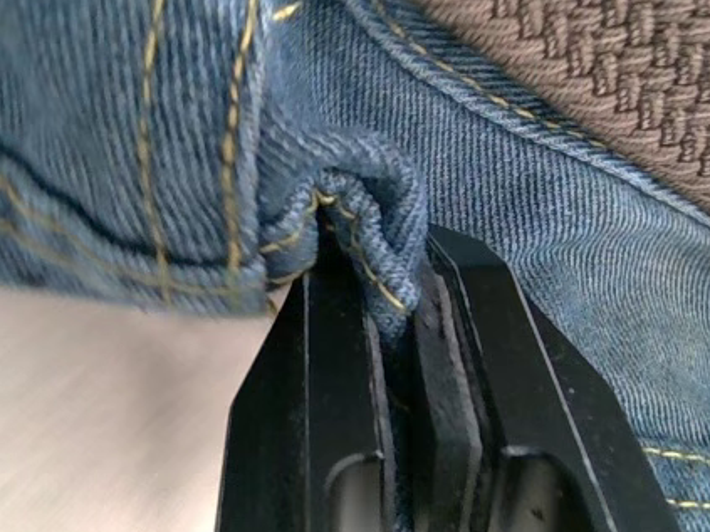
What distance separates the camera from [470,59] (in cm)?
9.3

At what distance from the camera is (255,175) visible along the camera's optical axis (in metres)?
0.066

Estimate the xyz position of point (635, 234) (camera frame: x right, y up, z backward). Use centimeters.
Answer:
(4.6, 0.5, -11.1)

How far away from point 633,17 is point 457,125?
27mm

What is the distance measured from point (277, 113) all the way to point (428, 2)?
0.033 m

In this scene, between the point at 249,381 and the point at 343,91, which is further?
the point at 343,91

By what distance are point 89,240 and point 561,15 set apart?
0.067 meters

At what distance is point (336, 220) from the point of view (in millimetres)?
69

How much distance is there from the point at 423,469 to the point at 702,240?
0.079 m

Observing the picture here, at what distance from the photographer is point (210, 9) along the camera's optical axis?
2.36 inches

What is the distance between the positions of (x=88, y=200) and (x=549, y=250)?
7.1cm

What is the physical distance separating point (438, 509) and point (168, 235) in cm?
3.8

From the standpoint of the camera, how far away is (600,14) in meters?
0.088

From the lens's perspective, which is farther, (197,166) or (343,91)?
(343,91)

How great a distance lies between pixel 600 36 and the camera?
90 mm

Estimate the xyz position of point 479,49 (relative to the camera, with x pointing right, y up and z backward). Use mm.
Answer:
(17, 30, -91)

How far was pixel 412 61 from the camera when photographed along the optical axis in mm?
93

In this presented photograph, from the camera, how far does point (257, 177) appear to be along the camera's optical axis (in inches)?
2.61

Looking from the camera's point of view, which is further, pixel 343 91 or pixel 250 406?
pixel 343 91

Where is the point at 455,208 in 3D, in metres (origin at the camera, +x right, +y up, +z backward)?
(0.015, 0.009, -0.102)

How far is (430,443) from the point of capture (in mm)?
62
